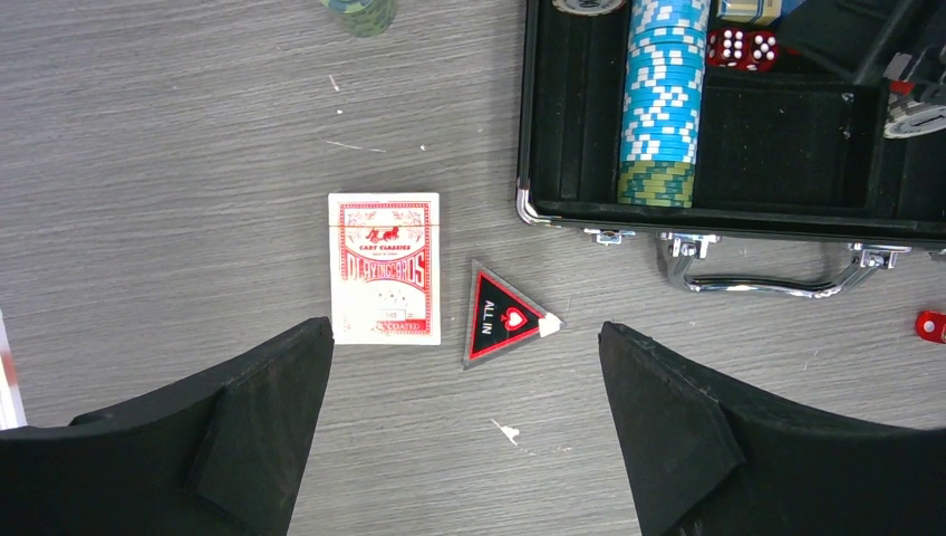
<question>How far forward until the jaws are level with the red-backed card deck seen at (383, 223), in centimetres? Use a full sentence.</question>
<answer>Moving straight along its axis, the tool tip reaches the level of the red-backed card deck seen at (383, 223) after 12.1 centimeters.</answer>
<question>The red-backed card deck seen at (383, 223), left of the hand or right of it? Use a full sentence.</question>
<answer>In the photo, the red-backed card deck seen at (383, 223) is found to the left of the gripper.</answer>
